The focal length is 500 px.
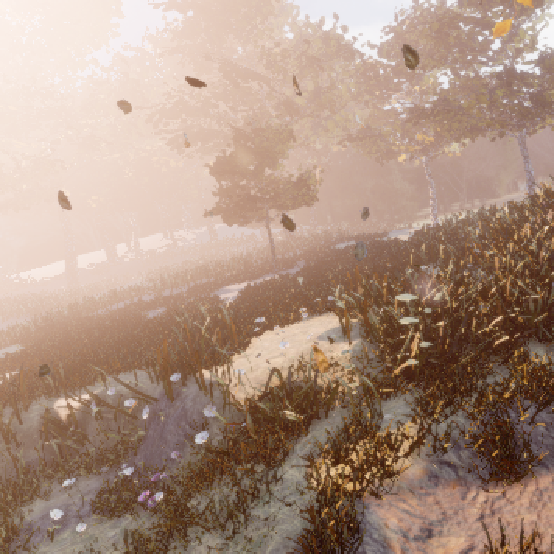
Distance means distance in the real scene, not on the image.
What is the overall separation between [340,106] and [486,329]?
38.7m

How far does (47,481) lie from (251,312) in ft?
26.8

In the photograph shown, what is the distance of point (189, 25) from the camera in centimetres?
4198

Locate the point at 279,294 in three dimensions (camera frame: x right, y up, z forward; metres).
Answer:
(0.18, -0.60, 19.87)

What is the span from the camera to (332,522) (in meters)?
6.18

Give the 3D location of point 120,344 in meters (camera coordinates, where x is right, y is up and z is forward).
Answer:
(-5.24, -2.18, 18.04)

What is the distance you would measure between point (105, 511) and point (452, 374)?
22.4 feet

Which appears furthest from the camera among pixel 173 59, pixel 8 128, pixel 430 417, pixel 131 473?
pixel 173 59

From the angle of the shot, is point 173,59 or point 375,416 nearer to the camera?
point 375,416

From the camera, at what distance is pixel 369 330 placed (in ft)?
39.0

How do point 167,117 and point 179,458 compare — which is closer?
point 179,458

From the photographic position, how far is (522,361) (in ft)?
31.7

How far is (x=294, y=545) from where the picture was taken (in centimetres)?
662

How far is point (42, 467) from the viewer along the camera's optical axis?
12138mm

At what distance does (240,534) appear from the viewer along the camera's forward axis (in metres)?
7.34

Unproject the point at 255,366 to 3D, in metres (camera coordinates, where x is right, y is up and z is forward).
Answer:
(-0.43, -2.01, 12.11)

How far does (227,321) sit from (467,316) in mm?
7431

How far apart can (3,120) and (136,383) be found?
44596 mm

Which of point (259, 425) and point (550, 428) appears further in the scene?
point (259, 425)

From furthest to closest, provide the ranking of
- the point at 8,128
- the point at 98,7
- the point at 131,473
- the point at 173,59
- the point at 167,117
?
the point at 173,59
the point at 98,7
the point at 8,128
the point at 167,117
the point at 131,473

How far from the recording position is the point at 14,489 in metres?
11.0

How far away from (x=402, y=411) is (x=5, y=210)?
183ft

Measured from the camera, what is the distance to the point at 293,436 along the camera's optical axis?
9593 mm
